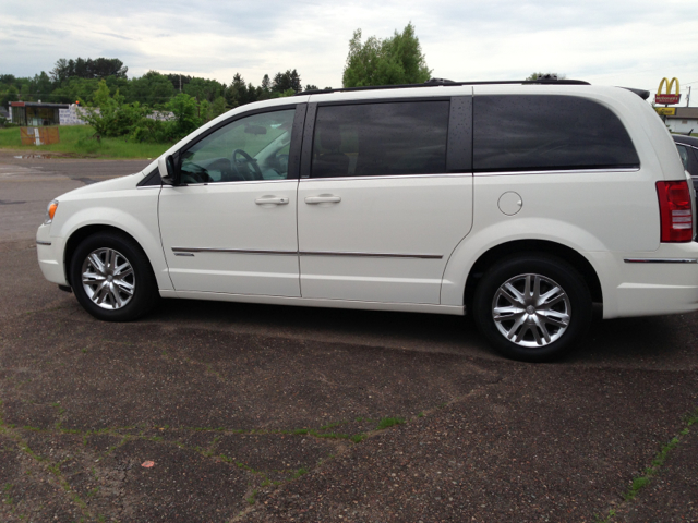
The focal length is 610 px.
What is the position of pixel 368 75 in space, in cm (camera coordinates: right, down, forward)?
(144, -1401, 4616)

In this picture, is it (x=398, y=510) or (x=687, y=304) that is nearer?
(x=398, y=510)

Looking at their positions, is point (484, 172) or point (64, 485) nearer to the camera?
point (64, 485)

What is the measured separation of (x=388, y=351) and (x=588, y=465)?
1.86 meters

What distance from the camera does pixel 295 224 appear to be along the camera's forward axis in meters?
4.58

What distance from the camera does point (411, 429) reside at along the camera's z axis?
131 inches

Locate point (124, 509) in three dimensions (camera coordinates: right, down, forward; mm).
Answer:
(-968, 1072, 2646)

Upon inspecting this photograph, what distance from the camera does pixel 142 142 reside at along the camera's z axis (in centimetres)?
3750

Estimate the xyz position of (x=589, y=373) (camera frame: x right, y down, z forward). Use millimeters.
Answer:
(1627, 756, 4145)

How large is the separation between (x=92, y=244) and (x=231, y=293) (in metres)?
1.32

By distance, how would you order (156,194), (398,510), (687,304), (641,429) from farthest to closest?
(156,194)
(687,304)
(641,429)
(398,510)

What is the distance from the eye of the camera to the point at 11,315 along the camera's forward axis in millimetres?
5422

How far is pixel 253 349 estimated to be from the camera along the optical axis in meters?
4.62

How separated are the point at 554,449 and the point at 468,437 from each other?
0.43 m

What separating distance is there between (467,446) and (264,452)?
104cm

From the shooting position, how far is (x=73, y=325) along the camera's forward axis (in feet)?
17.0

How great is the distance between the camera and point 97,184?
17.6 ft

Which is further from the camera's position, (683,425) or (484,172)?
(484,172)

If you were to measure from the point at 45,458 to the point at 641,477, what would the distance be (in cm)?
289

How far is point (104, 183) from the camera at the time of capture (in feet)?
17.3

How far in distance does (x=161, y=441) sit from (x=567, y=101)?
3314 mm

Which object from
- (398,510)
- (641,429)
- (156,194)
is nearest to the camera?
(398,510)

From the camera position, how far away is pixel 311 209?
14.8 ft
